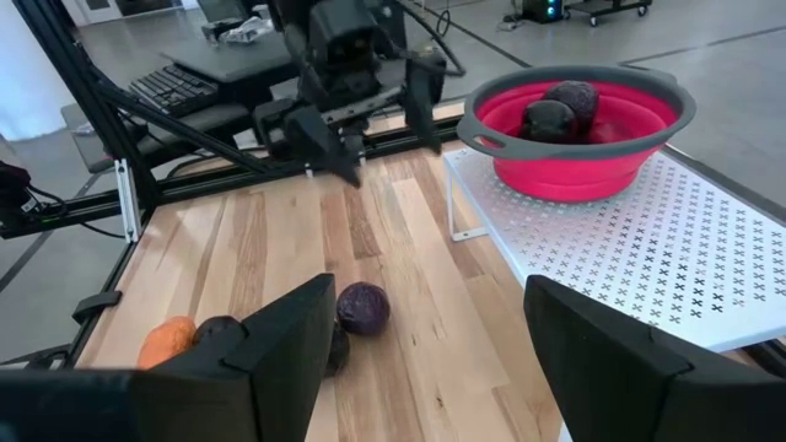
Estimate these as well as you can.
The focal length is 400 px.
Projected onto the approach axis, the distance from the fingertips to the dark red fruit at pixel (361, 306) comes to 0.285 metres.
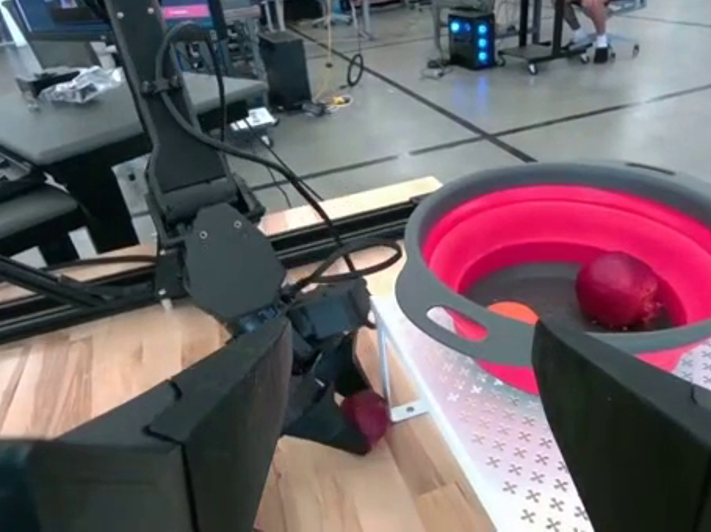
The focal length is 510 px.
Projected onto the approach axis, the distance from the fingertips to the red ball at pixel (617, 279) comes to 0.209 metres.
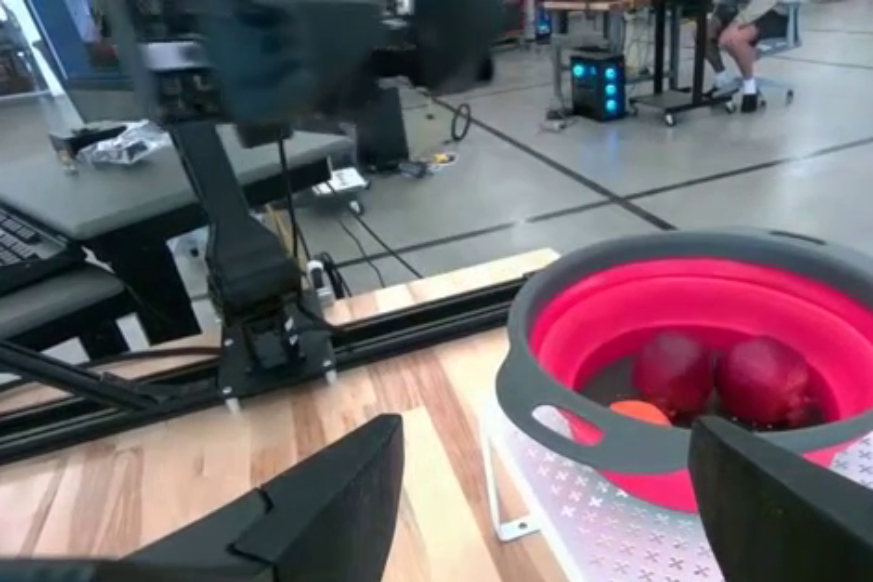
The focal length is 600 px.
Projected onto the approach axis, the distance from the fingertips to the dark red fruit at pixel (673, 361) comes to 0.224 metres.
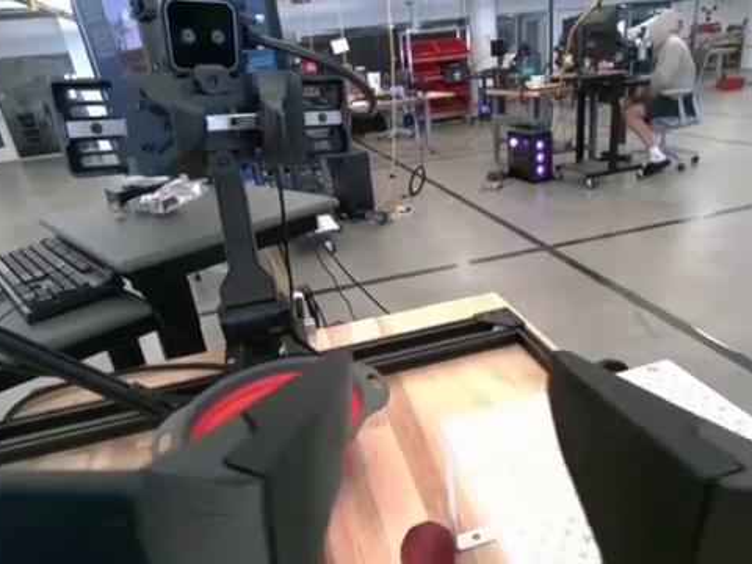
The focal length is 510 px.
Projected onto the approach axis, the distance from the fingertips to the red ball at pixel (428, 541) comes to 0.221 metres.
